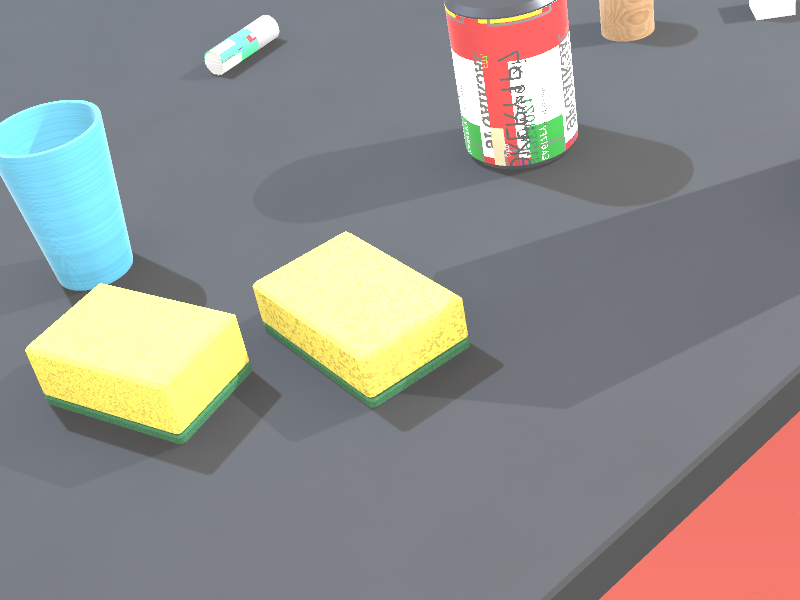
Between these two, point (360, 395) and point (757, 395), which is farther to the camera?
point (360, 395)

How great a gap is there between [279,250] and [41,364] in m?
0.171

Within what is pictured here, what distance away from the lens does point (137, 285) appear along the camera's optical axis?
743 millimetres

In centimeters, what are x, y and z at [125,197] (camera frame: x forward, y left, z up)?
(83.6, 18.8, 7.0)

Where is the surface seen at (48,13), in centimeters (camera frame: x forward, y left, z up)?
(115.1, 33.2, 27.0)

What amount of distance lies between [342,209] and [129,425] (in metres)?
0.217

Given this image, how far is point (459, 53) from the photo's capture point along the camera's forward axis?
0.748 m

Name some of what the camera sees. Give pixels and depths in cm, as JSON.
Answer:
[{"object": "sponge", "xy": [362, 317], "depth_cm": 62.3}, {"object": "battery", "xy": [241, 45], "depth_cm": 97.5}]

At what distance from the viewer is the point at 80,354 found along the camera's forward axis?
62.6 cm

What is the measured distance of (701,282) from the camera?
654 mm

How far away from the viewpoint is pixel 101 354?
24.53 inches

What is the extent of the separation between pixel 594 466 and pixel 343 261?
0.189m

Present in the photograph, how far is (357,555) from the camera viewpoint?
537 mm

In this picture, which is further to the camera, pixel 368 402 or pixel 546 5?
pixel 546 5

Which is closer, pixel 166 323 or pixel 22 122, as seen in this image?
pixel 166 323

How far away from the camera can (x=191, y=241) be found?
775mm

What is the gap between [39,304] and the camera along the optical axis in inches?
29.31

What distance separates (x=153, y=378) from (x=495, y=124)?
11.18 inches
